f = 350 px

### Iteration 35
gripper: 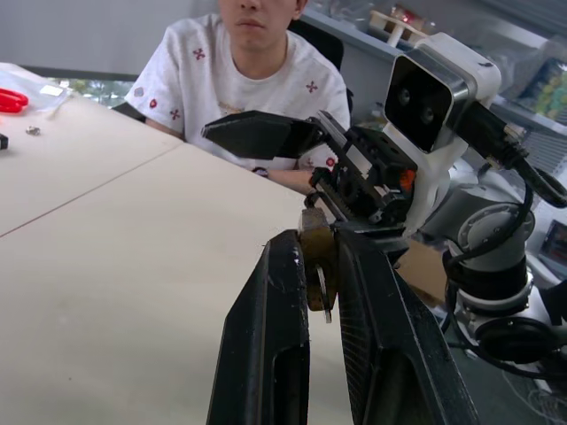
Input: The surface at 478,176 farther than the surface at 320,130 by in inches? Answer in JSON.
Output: {"result_in": 1.7}
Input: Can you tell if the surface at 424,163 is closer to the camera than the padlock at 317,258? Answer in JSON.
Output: {"result": false}
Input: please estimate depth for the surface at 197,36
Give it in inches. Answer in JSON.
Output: {"result_in": 29.8}
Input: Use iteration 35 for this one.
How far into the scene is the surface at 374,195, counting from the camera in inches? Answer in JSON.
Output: {"result_in": 6.5}
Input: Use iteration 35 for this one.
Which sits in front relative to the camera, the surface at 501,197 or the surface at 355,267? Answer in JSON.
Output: {"result": "surface at 355,267"}

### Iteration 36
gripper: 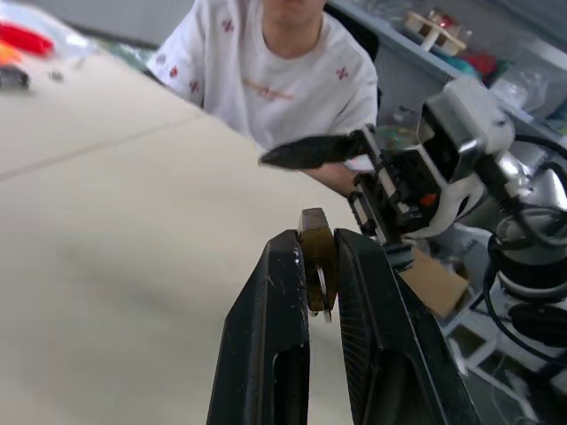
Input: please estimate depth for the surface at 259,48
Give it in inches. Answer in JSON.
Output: {"result_in": 28.7}
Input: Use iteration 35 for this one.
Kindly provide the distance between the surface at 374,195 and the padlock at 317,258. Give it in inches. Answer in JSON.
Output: {"result_in": 3.1}
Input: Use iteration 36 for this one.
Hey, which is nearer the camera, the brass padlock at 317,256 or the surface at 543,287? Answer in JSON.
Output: {"result": "brass padlock at 317,256"}
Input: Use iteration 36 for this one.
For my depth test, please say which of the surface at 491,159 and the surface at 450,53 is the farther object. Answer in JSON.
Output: {"result": "surface at 450,53"}
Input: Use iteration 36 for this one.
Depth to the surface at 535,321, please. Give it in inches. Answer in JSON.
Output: {"result_in": 11.9}
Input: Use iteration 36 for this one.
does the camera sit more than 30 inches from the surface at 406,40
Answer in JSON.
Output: {"result": true}
